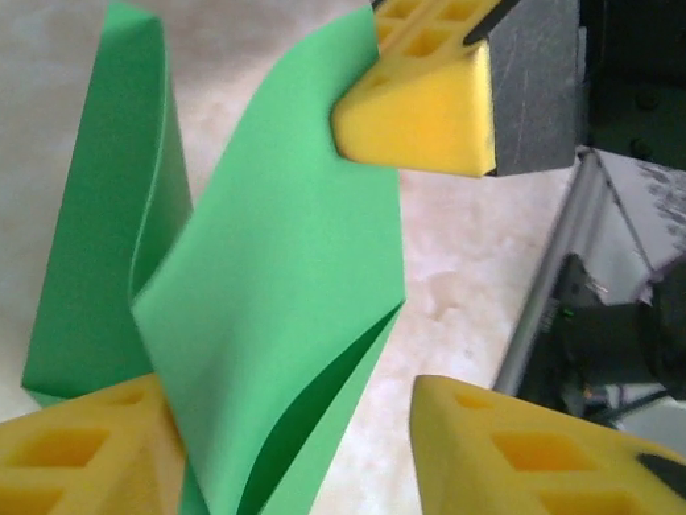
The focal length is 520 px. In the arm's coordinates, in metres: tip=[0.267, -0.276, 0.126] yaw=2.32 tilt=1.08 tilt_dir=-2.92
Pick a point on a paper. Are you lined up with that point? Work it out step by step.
Paper: pixel (265, 312)
Where the gripper would land if lowered vertically: (244, 403)
Gap right in the image ≈ 0.003 m
Gap up in the image ≈ 0.019 m
Image right, in the arm's axes = (cos(yaw), sin(yaw)) = (cos(2.32), sin(2.32)) = (-0.681, 0.732)
Image up, in the arm's axes = (-sin(yaw), cos(yaw)) = (-0.732, -0.681)
Move = gap right × image right + gap up × image up = 0.003 × (-0.681, 0.732) + 0.019 × (-0.732, -0.681) = (-0.016, -0.011) m
New position = tip + move = (0.267, -0.276) + (-0.016, -0.011) = (0.251, -0.287) m
Length of the move = √((-0.016)² + (-0.011)²) = 0.019 m
Lined up (within 0.02 m)? 0.019 < 0.02, so yes
